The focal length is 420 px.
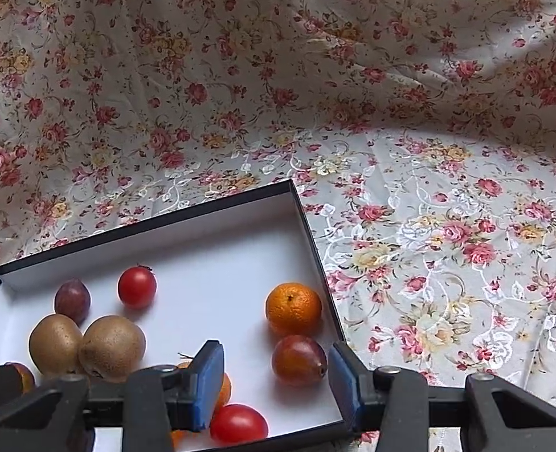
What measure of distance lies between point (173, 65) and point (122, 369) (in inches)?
14.17

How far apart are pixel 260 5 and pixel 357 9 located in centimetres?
11.4

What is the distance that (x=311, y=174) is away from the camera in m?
0.45

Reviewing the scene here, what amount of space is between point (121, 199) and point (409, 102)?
0.36 m

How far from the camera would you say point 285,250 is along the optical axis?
1.199ft

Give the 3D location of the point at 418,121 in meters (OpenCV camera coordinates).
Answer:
(0.168, -0.126, 0.480)

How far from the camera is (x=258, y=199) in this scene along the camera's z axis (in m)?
0.37

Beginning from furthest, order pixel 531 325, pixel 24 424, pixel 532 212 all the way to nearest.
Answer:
1. pixel 532 212
2. pixel 531 325
3. pixel 24 424

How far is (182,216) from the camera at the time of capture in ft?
1.21

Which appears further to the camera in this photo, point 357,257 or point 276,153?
point 276,153

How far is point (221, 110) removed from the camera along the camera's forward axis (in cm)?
51.3

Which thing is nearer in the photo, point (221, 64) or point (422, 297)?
point (422, 297)

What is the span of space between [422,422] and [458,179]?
37.3 cm

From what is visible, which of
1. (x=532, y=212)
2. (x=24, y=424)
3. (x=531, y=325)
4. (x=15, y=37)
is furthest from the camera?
(x=15, y=37)

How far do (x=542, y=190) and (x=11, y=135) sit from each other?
1.893ft

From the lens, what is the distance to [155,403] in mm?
76

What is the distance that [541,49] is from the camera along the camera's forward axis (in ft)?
1.17

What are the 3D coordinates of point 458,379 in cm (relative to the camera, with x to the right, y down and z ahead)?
(12.4, 10.4, 25.9)

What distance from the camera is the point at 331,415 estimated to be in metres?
0.26

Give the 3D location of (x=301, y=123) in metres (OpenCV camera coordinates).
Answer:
(0.029, -0.126, 0.511)

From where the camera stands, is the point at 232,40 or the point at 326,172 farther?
the point at 232,40

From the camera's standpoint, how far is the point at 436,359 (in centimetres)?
27.4

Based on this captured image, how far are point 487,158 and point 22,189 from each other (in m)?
0.54
